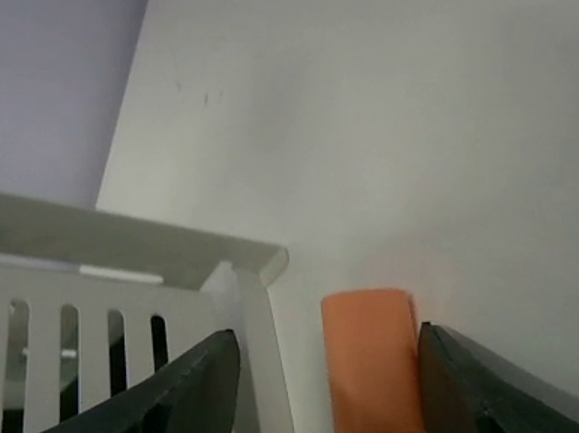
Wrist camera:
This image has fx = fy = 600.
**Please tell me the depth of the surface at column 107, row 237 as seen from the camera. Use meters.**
0.191 m.

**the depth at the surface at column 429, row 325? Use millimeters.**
141 mm.

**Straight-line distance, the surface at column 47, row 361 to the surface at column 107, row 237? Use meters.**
0.045 m.

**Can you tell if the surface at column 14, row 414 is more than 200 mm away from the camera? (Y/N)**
N.

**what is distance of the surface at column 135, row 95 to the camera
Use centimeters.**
44.7 cm.

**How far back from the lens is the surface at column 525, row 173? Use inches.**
5.1 in.

